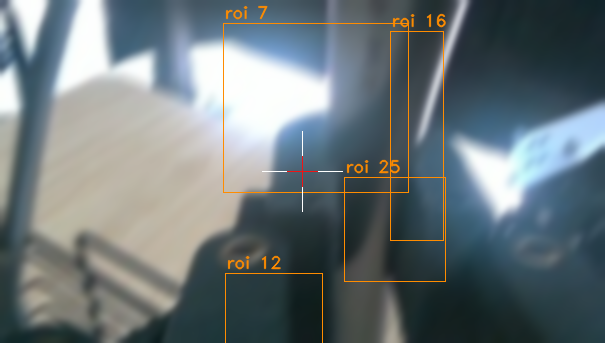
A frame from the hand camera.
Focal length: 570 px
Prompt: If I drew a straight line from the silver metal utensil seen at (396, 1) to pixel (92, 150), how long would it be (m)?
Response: 0.462 m or so.

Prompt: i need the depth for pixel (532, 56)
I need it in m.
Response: It's 1.106 m away.

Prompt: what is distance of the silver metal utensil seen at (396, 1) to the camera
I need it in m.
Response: About 0.070 m from the camera.

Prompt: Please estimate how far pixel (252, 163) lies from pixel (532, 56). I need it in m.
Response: I get 0.822 m.

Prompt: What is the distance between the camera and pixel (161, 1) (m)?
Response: 1.439 m.

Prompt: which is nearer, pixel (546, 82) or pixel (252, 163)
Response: Pixel (252, 163) is nearer.

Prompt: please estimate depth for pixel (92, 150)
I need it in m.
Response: 0.490 m from the camera.

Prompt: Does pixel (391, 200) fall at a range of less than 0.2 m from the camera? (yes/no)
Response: yes

